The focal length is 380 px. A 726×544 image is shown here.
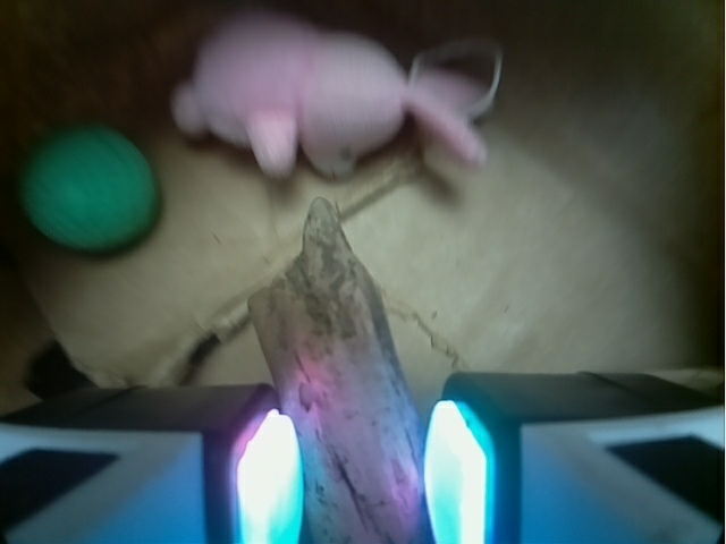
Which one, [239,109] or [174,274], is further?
[174,274]

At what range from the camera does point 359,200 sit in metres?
0.134

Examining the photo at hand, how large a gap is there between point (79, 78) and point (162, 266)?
0.248 ft

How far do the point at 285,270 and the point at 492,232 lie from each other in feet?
0.244

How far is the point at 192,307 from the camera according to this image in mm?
130

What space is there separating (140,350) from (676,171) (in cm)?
18.3

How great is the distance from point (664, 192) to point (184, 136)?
170 millimetres

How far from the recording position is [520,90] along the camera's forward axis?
0.410 ft

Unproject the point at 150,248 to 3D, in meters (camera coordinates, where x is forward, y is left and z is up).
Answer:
(0.135, 0.071, 0.011)

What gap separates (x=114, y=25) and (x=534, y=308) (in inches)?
7.02

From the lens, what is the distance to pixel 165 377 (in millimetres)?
109

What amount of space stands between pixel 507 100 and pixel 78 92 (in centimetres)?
15.6

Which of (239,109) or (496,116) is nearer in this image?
(239,109)

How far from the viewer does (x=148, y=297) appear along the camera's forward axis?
13.1cm

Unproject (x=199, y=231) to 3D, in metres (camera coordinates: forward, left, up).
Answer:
(0.135, 0.053, 0.017)

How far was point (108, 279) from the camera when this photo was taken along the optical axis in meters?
0.133

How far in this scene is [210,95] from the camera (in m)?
0.109

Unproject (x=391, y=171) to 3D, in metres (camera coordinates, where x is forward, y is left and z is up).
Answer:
(0.134, -0.017, 0.038)

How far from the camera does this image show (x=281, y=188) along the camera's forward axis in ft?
0.445

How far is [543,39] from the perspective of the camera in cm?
11.3
